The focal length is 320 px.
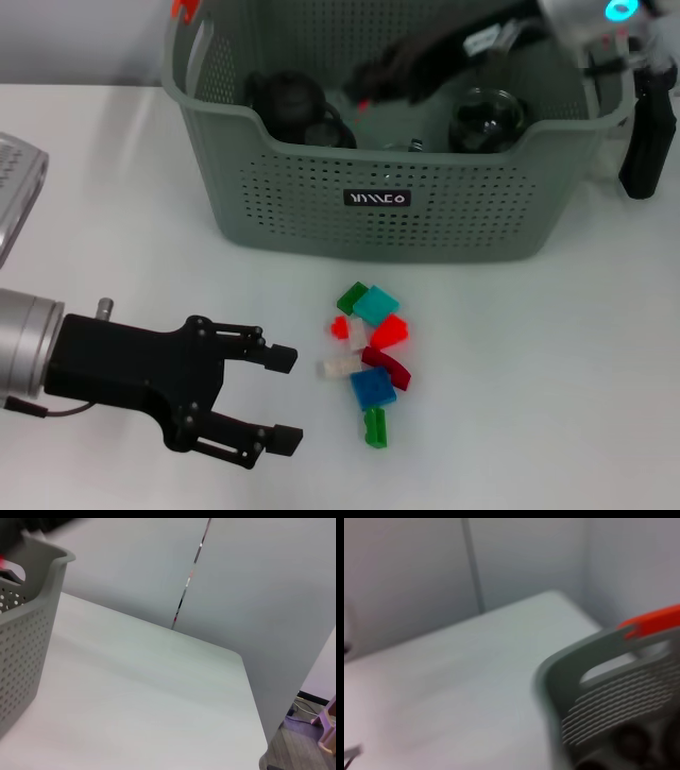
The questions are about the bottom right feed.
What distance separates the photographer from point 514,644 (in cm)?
63.5

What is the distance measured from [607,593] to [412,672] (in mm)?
459

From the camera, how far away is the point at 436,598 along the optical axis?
745 mm

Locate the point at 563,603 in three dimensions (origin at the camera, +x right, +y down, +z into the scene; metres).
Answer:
(0.109, -0.094, 0.715)

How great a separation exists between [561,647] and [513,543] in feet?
0.893

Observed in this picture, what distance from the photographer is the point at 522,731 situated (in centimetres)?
48.3

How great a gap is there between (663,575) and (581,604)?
33.9cm

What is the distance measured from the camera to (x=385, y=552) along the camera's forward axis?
651mm

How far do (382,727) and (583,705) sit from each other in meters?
0.338

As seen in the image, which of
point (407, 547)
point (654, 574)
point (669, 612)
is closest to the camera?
point (669, 612)

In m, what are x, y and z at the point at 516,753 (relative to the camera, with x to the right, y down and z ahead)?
(0.002, 0.155, 0.458)

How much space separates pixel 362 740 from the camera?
51.3 centimetres

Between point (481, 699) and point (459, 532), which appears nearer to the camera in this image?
point (481, 699)

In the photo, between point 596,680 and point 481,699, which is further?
point 481,699

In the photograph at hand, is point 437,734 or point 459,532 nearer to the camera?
point 437,734

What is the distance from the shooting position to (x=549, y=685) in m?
0.314

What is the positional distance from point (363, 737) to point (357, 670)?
0.173 metres

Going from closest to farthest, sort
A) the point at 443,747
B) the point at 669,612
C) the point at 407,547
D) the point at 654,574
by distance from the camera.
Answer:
1. the point at 669,612
2. the point at 443,747
3. the point at 654,574
4. the point at 407,547

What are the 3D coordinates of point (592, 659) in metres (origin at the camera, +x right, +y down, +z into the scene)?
(0.082, 0.014, 0.339)

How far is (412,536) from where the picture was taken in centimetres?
64.8

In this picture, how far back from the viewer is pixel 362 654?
77.2cm

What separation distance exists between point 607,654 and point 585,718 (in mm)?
102

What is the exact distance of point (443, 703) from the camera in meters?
0.545
